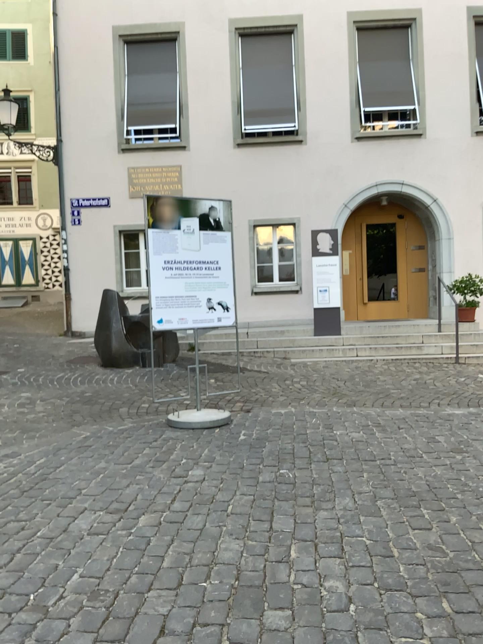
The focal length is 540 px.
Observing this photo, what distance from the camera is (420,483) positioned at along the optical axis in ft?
10.9

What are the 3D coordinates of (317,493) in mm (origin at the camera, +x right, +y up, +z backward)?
(452, -1052, -3188)

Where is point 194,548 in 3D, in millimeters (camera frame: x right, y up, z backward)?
(-220, -1101, -2547)

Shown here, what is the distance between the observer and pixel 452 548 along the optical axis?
2.51 m

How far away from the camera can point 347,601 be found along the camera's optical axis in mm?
2109

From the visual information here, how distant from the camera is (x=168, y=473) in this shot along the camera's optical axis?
11.7ft

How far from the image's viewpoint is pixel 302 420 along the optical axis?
192 inches

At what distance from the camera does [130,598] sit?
2166mm

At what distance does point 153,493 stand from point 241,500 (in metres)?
0.54

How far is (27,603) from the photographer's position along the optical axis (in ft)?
7.04

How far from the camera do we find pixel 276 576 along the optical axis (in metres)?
2.30

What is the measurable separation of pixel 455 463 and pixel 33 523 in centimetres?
267

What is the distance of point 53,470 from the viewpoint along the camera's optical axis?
11.9ft

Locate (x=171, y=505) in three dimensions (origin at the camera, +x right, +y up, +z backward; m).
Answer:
(-0.39, -1.07, -3.04)

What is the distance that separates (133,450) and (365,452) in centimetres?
172
